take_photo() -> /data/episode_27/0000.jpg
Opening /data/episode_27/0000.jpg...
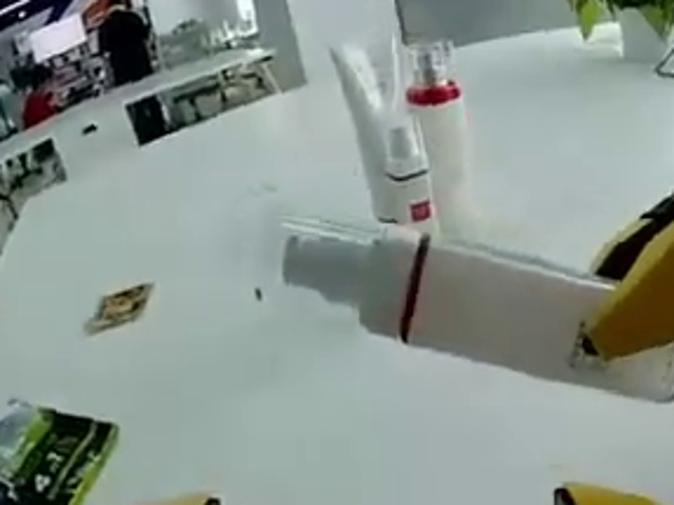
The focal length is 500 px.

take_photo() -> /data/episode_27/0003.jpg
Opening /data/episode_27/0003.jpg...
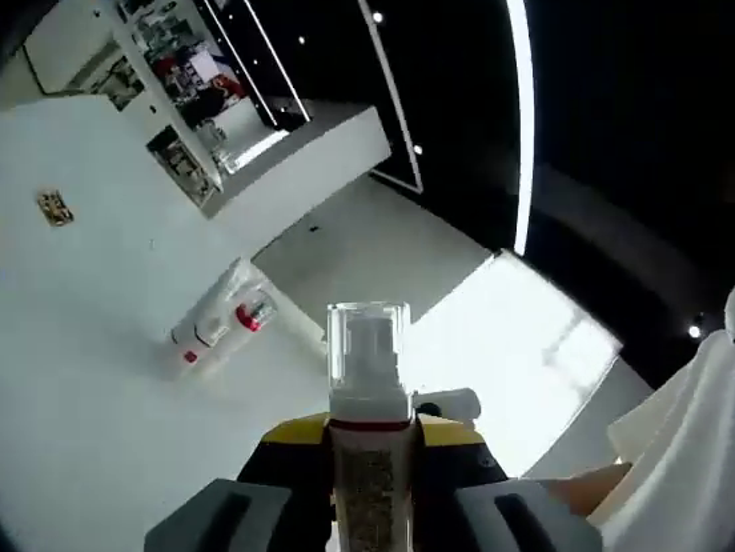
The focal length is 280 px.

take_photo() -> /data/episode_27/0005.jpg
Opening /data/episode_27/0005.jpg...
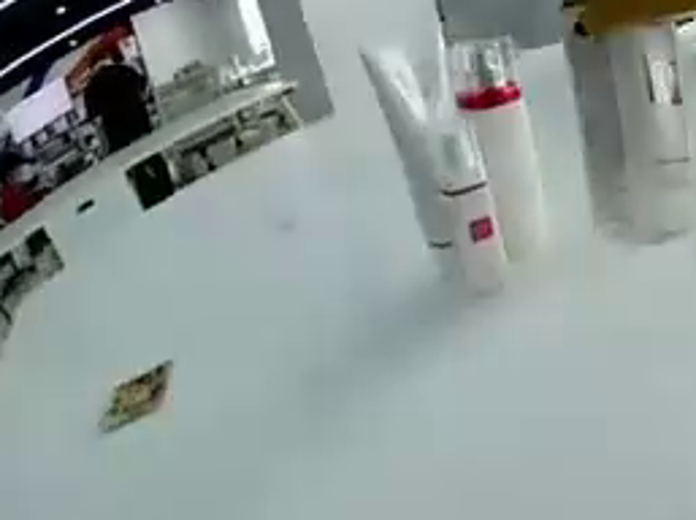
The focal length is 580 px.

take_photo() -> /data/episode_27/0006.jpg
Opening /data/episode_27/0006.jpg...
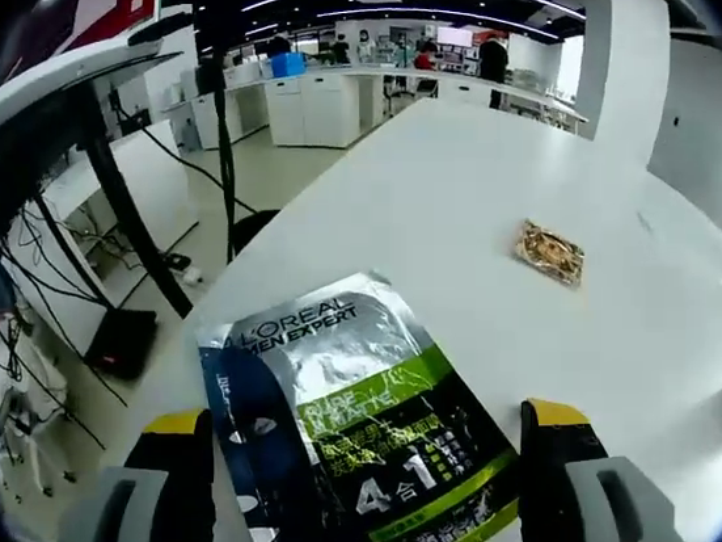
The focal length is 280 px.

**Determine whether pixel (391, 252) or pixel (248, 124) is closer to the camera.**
pixel (391, 252)

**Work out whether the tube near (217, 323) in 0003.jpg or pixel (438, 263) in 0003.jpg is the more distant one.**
pixel (438, 263) in 0003.jpg

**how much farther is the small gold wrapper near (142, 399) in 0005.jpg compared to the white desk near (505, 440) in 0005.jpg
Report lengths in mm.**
179

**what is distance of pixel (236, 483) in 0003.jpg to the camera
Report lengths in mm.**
54

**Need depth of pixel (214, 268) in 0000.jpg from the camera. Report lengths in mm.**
472

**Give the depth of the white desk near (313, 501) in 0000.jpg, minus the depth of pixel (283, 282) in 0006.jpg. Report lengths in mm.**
61

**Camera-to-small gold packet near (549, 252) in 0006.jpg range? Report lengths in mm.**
184

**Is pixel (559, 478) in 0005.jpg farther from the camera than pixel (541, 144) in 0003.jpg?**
no

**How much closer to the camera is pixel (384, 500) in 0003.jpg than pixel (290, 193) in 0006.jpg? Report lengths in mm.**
1740

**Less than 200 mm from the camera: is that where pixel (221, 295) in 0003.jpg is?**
no

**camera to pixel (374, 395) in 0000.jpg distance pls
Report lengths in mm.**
287

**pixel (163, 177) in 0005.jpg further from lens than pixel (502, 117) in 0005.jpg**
yes

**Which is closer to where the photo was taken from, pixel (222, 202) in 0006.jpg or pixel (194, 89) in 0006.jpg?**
pixel (222, 202) in 0006.jpg

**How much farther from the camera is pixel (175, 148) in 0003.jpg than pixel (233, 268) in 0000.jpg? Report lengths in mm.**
2352

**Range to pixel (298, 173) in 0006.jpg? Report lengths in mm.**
2055

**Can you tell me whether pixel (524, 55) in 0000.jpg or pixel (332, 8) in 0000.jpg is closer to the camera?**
pixel (524, 55) in 0000.jpg

